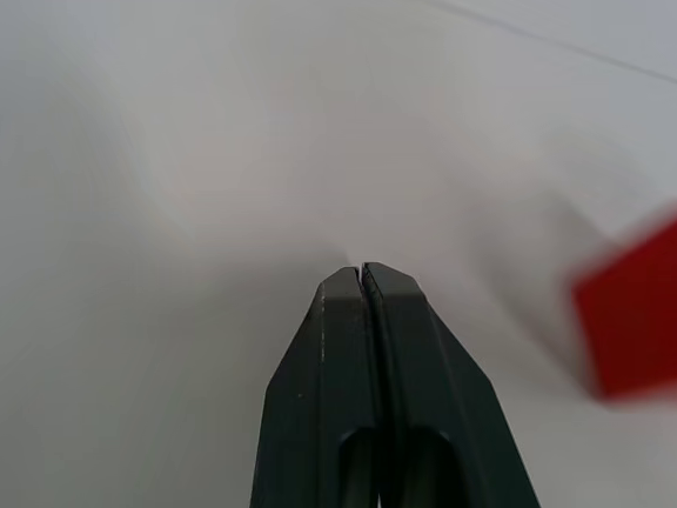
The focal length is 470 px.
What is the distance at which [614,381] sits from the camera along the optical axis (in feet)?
0.385

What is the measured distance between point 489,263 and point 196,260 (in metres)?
0.079

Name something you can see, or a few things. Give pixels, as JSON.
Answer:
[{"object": "red cube", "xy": [656, 315]}]

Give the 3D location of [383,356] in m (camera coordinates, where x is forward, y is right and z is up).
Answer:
(0.066, 0.006, -0.015)

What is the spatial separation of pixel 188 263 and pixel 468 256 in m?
0.075

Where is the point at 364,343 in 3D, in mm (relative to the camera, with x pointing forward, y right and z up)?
(66, 4, -13)

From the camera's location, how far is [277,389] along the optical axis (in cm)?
6.1

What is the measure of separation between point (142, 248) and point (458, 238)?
0.085 meters

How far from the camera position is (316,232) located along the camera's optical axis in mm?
123

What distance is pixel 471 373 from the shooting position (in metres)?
0.063

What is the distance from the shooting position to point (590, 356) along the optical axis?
124mm

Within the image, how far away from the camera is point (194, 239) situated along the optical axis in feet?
0.378

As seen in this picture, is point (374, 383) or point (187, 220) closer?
point (374, 383)

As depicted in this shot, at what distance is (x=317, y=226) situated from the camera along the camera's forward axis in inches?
4.87

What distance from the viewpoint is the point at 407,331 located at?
6.7 cm
